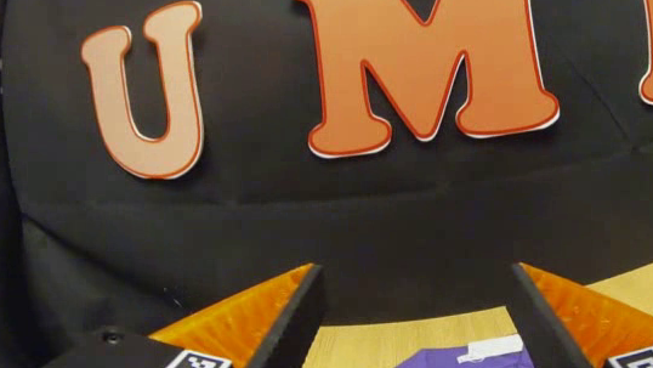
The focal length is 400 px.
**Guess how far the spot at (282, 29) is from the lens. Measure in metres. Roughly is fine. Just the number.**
0.58

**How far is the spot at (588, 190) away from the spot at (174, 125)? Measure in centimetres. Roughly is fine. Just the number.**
76

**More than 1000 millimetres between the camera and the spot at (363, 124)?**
No

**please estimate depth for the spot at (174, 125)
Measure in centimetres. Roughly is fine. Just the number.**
69

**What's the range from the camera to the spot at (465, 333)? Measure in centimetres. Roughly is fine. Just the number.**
65

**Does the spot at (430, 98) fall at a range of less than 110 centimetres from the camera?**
Yes

